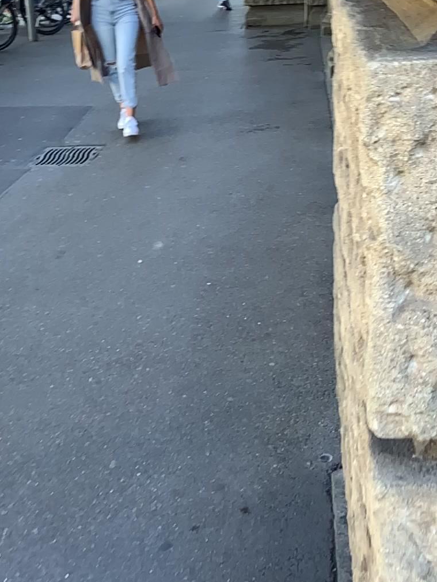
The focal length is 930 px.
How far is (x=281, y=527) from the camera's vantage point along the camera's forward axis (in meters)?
2.28

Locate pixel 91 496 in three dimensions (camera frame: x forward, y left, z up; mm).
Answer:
(2420, 320, -518)

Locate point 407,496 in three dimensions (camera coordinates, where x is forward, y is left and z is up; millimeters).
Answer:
(1134, -225, -244)

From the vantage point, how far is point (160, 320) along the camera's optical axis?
3.43m

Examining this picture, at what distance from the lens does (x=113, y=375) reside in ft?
9.95

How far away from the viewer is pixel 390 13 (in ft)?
3.58

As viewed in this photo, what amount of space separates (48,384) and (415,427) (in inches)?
81.7

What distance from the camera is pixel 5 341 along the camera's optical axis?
131 inches

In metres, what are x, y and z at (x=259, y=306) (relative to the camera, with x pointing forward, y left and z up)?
(3.48, -0.16, -0.06)

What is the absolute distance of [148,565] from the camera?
217 cm

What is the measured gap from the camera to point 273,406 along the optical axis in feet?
9.15

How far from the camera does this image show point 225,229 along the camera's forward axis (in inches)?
172

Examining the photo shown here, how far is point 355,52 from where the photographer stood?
110 cm
